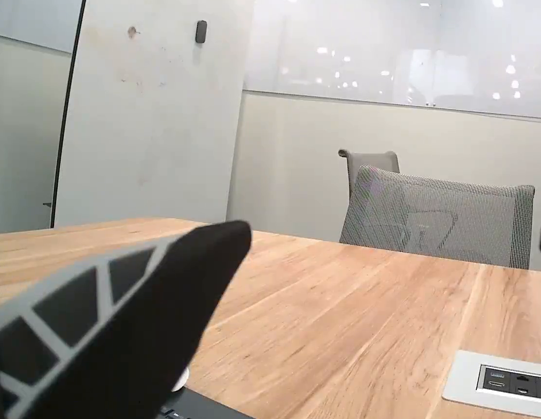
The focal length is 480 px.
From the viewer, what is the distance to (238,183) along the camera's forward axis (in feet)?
11.19

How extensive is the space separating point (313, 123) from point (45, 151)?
1544 mm

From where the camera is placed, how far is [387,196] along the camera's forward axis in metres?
1.18

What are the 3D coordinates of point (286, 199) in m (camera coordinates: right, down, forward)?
(0.091, -0.058, 3.241)

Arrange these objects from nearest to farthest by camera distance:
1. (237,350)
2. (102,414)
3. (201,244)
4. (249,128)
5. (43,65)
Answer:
(102,414), (201,244), (237,350), (43,65), (249,128)

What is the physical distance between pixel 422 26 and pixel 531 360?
2.60 metres

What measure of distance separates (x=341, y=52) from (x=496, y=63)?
1017mm

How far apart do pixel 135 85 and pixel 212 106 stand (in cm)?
60.5

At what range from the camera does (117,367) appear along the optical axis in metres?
0.08

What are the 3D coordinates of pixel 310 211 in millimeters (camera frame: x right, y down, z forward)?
(239, 27, 3162)

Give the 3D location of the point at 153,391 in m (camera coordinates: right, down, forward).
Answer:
(-0.021, 0.032, 0.091)

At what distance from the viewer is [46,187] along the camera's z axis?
7.898ft

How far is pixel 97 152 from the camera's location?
2300 millimetres

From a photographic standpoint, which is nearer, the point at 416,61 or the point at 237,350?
the point at 237,350

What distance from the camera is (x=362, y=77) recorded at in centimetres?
291.3

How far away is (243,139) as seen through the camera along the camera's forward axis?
337.5 cm

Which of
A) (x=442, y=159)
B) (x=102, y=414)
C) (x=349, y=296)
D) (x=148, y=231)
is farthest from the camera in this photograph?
(x=442, y=159)

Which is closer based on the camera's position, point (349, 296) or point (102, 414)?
point (102, 414)

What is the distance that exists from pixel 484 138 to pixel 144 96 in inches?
73.73

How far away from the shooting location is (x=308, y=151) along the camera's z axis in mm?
3142

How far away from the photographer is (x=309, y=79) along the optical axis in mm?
3099

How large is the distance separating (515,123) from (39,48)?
2486 mm

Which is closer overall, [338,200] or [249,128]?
[338,200]
